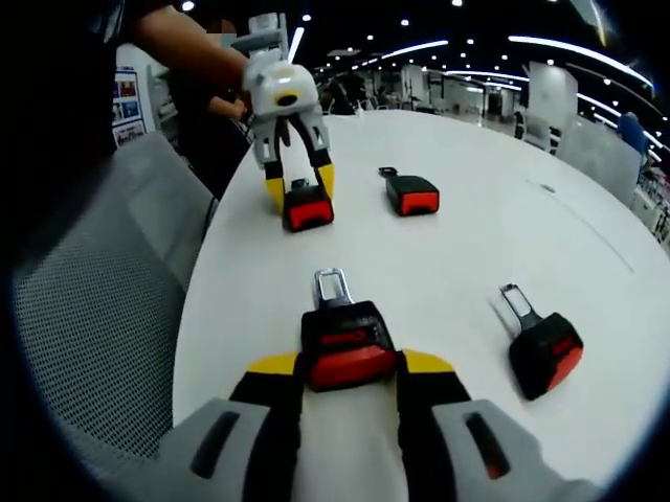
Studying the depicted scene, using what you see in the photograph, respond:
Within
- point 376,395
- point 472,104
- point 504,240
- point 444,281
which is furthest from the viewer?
point 472,104

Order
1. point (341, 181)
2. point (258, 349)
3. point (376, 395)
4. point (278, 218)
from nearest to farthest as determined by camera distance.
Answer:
point (376, 395), point (258, 349), point (278, 218), point (341, 181)

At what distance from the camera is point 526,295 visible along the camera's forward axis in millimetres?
138

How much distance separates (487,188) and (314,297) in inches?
12.21

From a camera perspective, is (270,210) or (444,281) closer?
(444,281)

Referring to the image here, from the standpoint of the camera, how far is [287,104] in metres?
0.190

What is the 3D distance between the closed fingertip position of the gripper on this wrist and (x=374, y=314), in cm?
3.2

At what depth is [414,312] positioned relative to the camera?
14.7 centimetres

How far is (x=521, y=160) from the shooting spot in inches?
17.01

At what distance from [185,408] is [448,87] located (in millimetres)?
6981

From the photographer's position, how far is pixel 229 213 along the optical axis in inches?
11.75

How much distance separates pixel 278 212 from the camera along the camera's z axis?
0.908ft

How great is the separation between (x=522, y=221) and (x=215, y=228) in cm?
41.8

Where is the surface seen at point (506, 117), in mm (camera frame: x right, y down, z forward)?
(4266, -3656, 3689)

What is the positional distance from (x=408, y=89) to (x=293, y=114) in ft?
20.476

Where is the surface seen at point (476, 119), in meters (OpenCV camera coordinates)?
(3.518, -3.620, 4.173)

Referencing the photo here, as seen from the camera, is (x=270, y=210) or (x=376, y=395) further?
(x=270, y=210)

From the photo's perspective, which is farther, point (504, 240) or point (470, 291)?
point (504, 240)

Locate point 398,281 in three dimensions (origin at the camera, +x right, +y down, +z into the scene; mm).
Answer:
(44, 19, 170)

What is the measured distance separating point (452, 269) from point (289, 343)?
14.3 cm

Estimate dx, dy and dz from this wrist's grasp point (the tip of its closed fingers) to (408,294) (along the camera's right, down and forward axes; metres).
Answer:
(0.046, -0.034, 0.034)

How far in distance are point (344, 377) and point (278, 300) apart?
87mm

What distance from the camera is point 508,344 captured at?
113mm

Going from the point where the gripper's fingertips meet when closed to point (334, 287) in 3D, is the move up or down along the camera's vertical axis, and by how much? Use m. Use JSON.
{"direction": "up", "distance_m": 0.038}

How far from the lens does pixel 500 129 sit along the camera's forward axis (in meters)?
3.780

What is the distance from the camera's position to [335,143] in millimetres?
557

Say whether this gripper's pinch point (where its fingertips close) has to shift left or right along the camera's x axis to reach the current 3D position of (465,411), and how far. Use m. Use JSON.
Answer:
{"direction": "right", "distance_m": 0.035}
